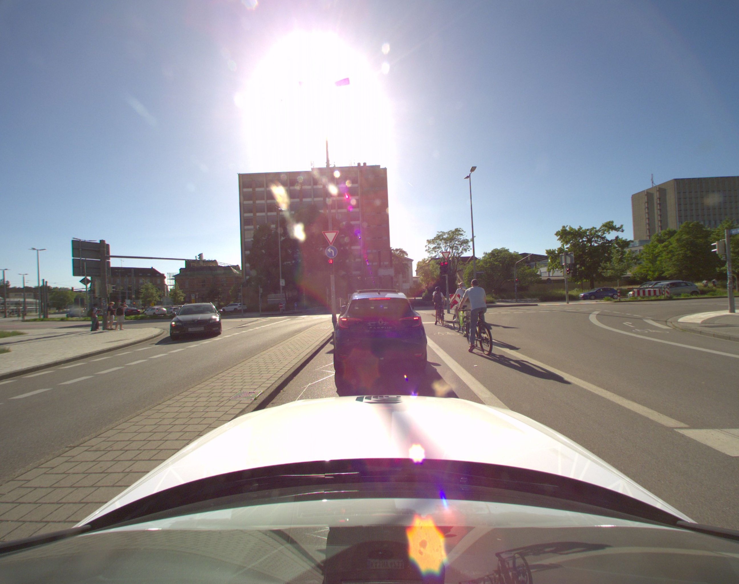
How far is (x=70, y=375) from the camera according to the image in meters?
6.11

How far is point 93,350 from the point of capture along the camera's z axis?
30.6 feet

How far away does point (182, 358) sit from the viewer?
23.7 feet

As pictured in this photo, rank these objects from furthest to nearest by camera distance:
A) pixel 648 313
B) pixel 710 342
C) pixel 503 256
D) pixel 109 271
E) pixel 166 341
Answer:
pixel 503 256 → pixel 109 271 → pixel 648 313 → pixel 166 341 → pixel 710 342

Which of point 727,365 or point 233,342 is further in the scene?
point 233,342

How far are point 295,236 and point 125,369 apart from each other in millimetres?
46049

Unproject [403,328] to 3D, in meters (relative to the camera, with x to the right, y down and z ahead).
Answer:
(0.52, 0.69, 5.04)

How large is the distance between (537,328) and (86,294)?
59683mm

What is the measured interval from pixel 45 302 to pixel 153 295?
15843mm

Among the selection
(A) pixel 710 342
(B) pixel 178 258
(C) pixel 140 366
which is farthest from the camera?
(B) pixel 178 258

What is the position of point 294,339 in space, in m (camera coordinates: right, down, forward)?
(-2.47, 1.51, 8.55)

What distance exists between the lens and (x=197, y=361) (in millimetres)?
6776

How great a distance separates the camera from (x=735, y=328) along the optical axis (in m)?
8.55

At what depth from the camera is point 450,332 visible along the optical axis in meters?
10.2

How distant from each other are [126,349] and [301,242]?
41.8 m

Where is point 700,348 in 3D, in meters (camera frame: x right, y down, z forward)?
(7.81, 1.39, 6.63)

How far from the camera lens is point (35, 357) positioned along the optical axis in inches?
343

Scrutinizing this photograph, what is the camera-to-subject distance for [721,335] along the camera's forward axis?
7969 millimetres

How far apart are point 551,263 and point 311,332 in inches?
2167

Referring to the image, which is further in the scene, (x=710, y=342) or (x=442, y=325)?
(x=442, y=325)

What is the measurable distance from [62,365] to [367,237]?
74.8 metres

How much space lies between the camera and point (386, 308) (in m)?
5.07

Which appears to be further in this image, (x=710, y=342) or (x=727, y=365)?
(x=710, y=342)
